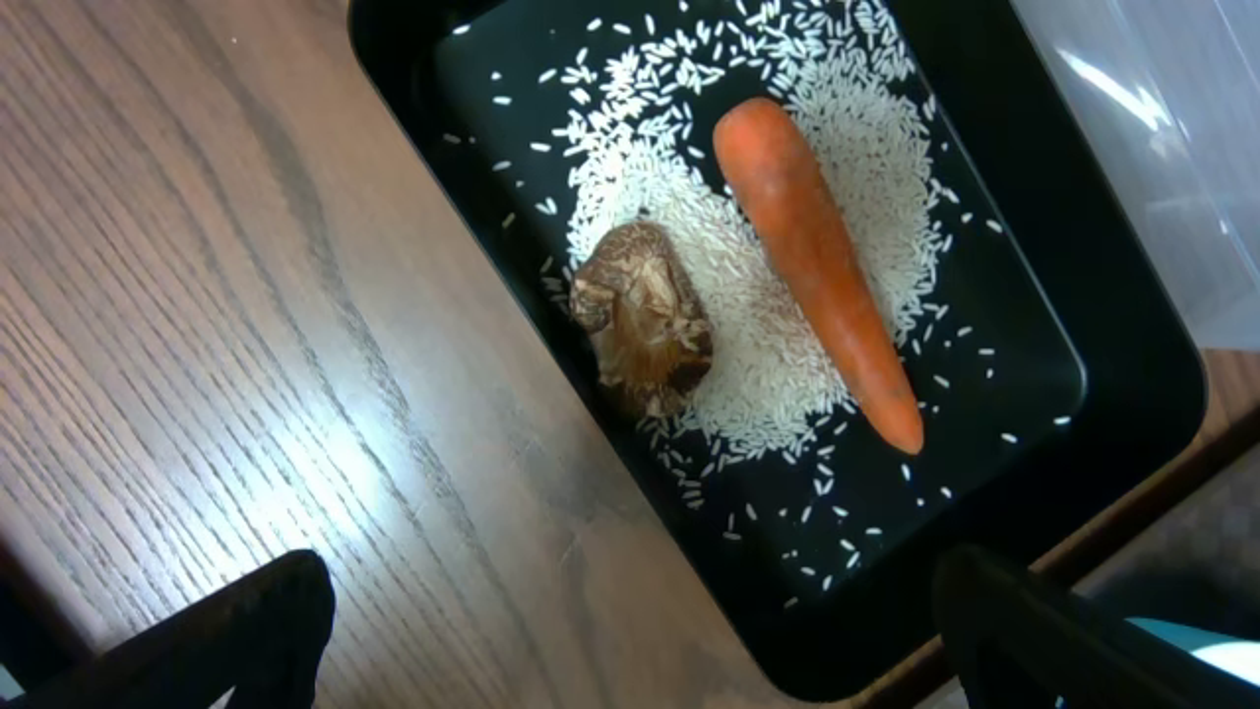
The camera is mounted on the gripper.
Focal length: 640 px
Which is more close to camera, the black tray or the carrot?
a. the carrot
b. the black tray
a.

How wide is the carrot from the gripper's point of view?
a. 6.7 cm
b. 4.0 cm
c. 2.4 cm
c.

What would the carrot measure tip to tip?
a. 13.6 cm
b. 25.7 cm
a.

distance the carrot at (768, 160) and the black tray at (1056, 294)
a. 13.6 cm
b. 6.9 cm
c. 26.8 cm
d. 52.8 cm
a.

